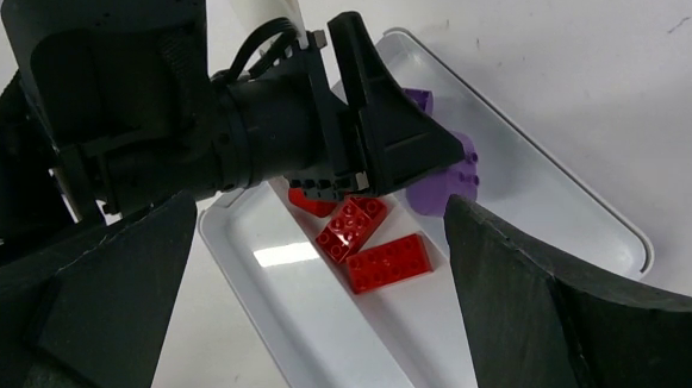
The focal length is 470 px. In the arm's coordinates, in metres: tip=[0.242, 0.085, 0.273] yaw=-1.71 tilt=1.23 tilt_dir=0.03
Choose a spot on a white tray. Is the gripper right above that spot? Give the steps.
White tray: pixel (374, 363)
Where the gripper would land: (473, 263)
Offset right in the picture ≈ -0.084 m
Offset up in the picture ≈ -0.077 m
Picture right, in the arm's axes = (cos(yaw), sin(yaw)) = (cos(-1.71), sin(-1.71)) = (-0.139, -0.990)
Picture up, in the arm's axes = (-sin(yaw), cos(yaw)) = (0.990, -0.139)
Move = offset right * picture right + offset up * picture up = -0.084 * (-0.139, -0.990) + (-0.077) * (0.990, -0.139) = (-0.065, 0.094) m
Target = tip + move = (0.242, 0.085) + (-0.065, 0.094) = (0.177, 0.179) m
Length of the move = sqrt((-0.065)^2 + 0.094^2) = 0.114 m
Lined up (within 0.02 m)? 0.114 >= 0.02, so no
